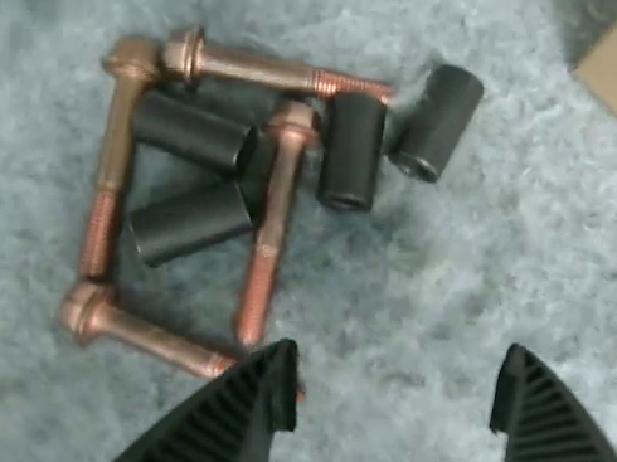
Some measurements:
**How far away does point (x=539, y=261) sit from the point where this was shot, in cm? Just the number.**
17.9

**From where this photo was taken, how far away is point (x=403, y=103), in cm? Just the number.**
19.1

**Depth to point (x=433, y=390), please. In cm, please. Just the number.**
16.9

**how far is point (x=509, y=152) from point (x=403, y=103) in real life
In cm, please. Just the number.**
3.9

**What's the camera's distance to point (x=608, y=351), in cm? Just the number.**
17.2

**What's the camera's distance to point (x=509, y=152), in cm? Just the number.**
18.7

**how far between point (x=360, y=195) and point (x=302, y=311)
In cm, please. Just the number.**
4.0

